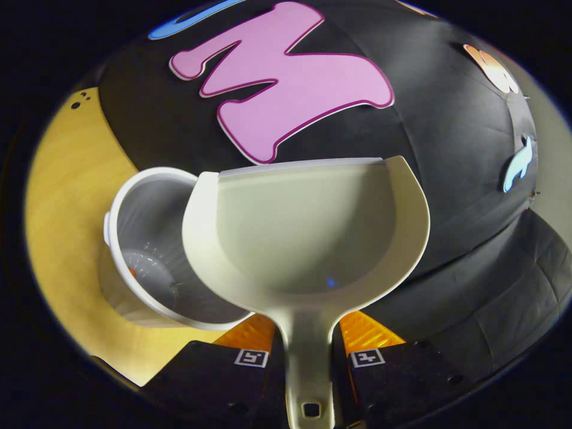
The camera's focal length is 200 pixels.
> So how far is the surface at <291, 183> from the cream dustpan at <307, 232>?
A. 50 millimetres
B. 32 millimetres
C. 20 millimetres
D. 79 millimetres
A
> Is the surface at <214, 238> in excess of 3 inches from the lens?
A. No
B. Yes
B
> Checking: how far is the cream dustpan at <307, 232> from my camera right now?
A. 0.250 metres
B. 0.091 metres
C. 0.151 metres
C
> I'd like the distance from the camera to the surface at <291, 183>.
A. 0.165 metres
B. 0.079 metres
A
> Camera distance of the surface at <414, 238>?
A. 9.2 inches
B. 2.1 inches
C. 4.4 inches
C
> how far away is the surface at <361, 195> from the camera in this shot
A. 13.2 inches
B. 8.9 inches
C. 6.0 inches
C
